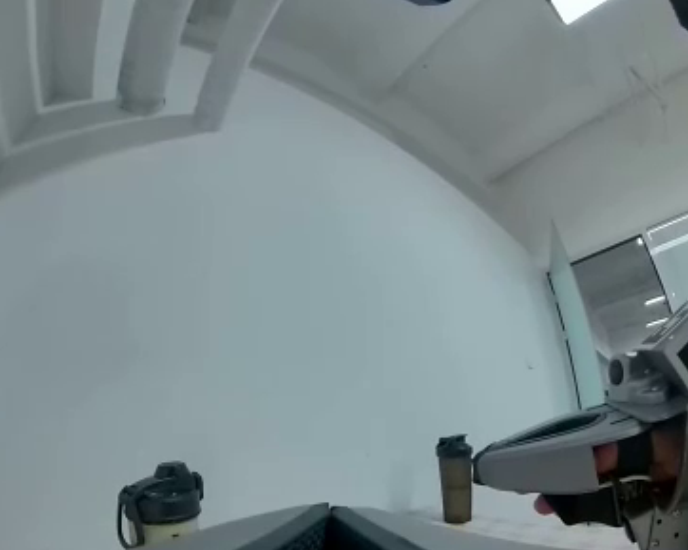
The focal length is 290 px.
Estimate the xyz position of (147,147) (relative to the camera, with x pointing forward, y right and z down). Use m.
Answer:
(0.694, -0.514, -0.370)

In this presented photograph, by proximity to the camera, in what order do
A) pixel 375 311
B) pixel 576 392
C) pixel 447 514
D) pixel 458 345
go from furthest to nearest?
1. pixel 576 392
2. pixel 458 345
3. pixel 375 311
4. pixel 447 514

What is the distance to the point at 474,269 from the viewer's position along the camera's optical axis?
138.4 cm

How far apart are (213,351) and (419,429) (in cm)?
63.1

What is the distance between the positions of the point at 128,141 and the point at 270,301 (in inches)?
23.19

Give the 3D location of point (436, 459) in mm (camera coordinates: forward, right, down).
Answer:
(749, 300, 565)

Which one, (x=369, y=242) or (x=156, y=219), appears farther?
(x=369, y=242)

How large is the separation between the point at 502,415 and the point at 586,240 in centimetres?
197.9

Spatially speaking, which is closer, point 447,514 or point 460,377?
point 447,514

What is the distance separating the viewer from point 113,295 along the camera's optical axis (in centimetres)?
49.6

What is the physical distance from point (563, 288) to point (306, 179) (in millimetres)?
2086

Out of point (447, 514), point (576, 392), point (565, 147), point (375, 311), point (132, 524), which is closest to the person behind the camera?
point (132, 524)

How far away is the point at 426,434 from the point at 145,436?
76.2 cm

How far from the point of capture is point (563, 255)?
1.920 metres

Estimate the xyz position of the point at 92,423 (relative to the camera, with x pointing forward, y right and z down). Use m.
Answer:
(0.367, -0.460, 0.234)

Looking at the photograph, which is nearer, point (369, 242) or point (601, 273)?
point (369, 242)

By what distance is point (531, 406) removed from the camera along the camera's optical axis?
4.081 feet

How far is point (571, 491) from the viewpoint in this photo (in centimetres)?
9.8

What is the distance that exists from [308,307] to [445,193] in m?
1.176

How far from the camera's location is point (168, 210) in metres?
0.649

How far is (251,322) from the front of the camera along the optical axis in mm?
637

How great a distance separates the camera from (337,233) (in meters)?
0.927

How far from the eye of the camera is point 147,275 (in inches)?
21.86
